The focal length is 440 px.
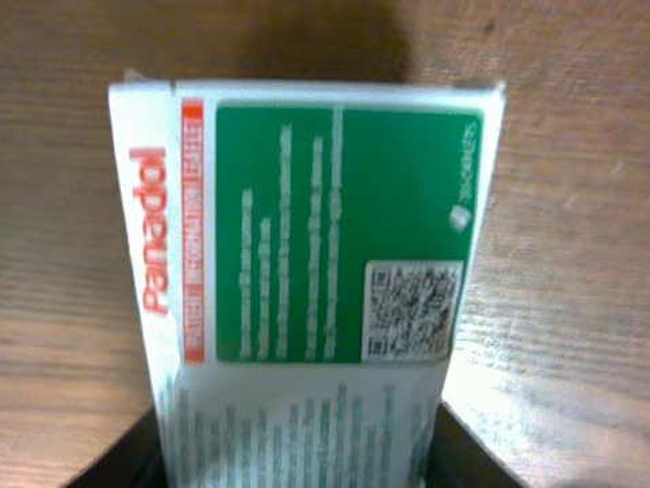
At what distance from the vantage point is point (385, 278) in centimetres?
6.3

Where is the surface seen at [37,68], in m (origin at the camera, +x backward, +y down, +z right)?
(-0.082, -0.035, -0.057)

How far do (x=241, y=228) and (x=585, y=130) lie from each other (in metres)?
0.077

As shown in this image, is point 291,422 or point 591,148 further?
point 591,148

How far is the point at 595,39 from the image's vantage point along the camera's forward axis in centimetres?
9.0

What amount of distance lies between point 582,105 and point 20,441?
15.8cm

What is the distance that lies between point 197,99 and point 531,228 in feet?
0.257

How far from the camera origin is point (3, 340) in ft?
0.329

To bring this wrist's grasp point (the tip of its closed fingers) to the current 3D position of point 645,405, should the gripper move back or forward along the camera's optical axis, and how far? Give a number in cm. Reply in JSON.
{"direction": "forward", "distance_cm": 2.6}

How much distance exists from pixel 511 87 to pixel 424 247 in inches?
1.91

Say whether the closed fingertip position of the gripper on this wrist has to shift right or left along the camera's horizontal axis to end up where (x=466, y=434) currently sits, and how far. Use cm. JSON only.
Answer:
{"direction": "right", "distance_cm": 3.2}

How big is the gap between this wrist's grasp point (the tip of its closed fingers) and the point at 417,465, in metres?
0.034

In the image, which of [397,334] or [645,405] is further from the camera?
[645,405]

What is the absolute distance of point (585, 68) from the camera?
9.1cm

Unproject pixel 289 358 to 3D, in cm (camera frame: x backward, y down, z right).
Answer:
(-6.3, 1.7, -0.5)

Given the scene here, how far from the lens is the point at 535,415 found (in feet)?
0.390

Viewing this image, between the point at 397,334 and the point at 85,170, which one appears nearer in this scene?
the point at 397,334

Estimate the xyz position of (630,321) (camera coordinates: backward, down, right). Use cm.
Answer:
(-11.2, 1.8, 7.2)

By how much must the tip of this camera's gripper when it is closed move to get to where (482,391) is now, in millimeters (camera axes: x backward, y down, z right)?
(-21, 3, 50)

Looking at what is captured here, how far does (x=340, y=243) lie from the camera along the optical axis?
61mm

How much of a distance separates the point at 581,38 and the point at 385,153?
0.192ft

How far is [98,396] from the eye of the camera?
108 millimetres

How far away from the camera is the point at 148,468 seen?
6.1cm

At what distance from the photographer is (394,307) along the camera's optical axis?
0.209 feet

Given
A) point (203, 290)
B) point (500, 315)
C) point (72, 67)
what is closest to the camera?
point (203, 290)

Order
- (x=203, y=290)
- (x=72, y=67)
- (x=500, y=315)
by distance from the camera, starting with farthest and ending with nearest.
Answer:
(x=500, y=315)
(x=72, y=67)
(x=203, y=290)
